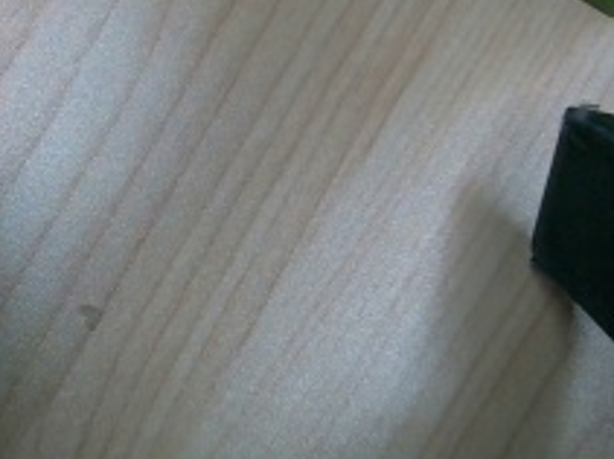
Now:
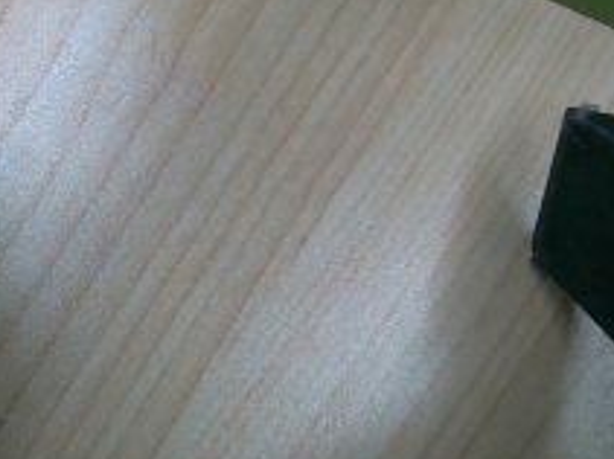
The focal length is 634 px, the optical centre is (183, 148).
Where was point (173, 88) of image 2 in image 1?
[236, 12]
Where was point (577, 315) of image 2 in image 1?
on the gripper
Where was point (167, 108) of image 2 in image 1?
[232, 30]
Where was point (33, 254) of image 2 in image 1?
[117, 163]
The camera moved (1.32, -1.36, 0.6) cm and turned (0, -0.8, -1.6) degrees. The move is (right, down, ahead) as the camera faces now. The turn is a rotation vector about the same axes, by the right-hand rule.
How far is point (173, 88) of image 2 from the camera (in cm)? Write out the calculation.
Same point in image 1: (236, 12)
Lens distortion: small
With the camera's turn undone = (236, 12) rotated by (0, 0.8, 1.6) degrees = (249, 13)
Parallax in x = 249 - 173 = 76 px
Pixels from centre = 249 - 183 = 66 px
Depth = (focal length * move right - pixels from centre * move ahead) / parallax = (634 * 1.32 - 66 * 0.6) / 76 = (836.88 - 39.6) / 76 = 797.28 / 76 = 10.5 cm
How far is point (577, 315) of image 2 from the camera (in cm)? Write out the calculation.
Same point in image 1: it moves with the camera, so can't triangulate
Depth by eye ~ 9.2 cm
